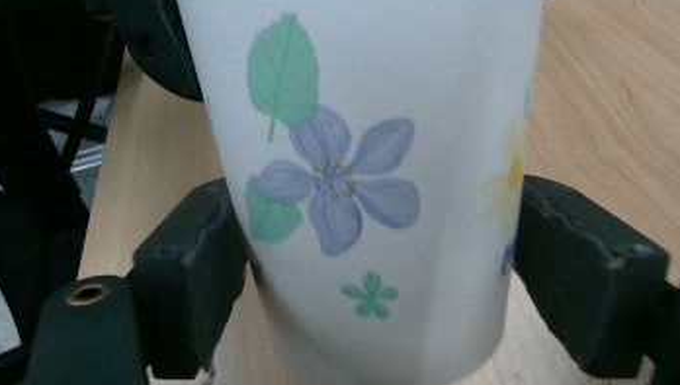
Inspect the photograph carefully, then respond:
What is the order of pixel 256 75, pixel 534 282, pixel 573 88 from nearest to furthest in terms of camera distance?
pixel 256 75 < pixel 534 282 < pixel 573 88

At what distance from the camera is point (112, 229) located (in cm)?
26.1

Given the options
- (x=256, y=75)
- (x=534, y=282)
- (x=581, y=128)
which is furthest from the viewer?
(x=581, y=128)

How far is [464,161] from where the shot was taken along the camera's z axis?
2.42 inches

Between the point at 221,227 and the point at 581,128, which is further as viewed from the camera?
the point at 581,128

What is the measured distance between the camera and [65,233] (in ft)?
1.083

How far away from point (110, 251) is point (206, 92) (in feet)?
0.684

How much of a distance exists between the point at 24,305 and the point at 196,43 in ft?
0.875

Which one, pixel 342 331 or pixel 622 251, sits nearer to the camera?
pixel 622 251

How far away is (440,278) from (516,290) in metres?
0.148

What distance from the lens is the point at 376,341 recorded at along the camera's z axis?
0.292 feet

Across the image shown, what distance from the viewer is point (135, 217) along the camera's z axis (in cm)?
26.4

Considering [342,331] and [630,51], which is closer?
[342,331]

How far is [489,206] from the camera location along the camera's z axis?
67mm

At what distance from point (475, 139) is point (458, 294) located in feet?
0.089

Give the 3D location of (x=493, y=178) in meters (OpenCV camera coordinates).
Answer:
(0.024, -0.002, 0.066)

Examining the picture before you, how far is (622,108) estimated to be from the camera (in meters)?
0.253

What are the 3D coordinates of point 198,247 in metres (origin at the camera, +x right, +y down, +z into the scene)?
(-0.023, 0.009, 0.069)

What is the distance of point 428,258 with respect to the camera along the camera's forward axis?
0.220 feet

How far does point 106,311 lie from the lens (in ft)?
0.203

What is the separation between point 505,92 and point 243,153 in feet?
0.132

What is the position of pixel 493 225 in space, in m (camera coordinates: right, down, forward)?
(0.025, 0.005, 0.070)

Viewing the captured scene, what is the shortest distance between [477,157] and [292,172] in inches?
1.08
